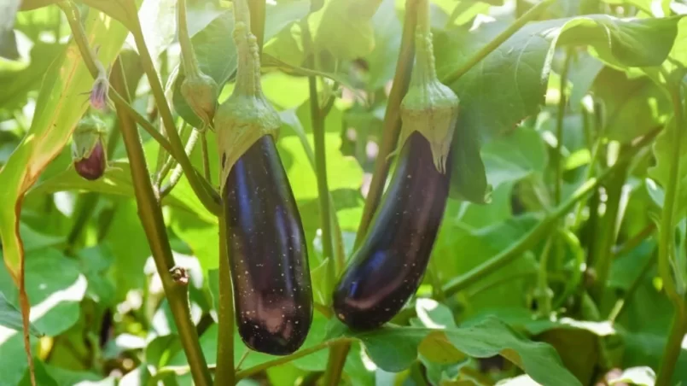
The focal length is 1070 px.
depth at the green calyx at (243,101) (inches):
28.2
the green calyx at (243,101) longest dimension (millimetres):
128
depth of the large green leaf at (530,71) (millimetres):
777
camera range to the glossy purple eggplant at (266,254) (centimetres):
71.3
